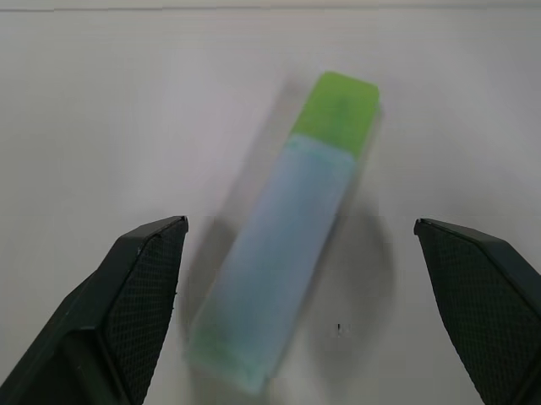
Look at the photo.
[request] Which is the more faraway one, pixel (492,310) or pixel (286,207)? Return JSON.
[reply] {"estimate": "pixel (286,207)"}
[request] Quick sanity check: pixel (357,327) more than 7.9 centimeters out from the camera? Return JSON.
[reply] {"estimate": true}
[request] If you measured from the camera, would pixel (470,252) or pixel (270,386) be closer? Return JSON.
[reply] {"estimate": "pixel (470,252)"}
